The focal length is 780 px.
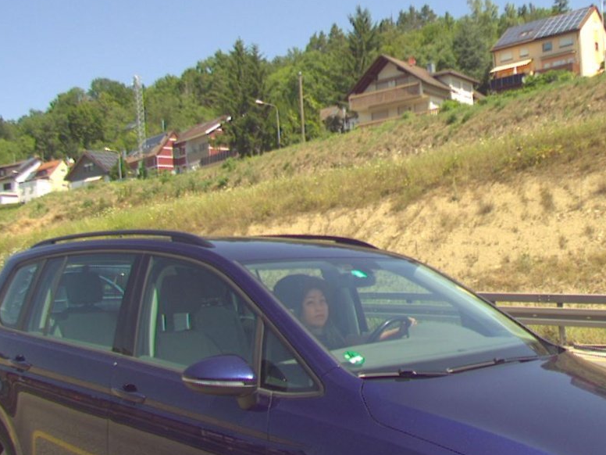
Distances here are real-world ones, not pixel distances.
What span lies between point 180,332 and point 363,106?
2839 inches

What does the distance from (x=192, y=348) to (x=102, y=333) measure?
1.27 m

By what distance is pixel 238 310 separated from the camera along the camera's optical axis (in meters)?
5.14

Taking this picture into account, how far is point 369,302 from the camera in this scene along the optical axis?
452 cm

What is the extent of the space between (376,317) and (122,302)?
4.70 feet

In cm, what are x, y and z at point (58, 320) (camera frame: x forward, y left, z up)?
(536, 162, -61)

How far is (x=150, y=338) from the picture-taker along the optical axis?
5759 millimetres

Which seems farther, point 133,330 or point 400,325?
point 133,330

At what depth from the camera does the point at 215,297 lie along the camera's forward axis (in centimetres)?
493

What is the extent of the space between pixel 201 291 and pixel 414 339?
4.65ft

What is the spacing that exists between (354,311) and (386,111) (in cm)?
7261

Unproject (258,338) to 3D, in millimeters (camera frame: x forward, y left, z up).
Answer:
(4775, 263, -661)

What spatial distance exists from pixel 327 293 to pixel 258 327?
49cm

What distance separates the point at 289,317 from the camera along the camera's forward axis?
4.59 metres

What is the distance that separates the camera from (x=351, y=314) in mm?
4426

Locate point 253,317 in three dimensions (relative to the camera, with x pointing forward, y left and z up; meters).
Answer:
(5.30, 0.32, -0.59)

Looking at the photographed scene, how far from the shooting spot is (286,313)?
4538mm

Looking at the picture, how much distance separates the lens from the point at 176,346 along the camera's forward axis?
5.94 meters

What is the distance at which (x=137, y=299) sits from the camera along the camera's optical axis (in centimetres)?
351
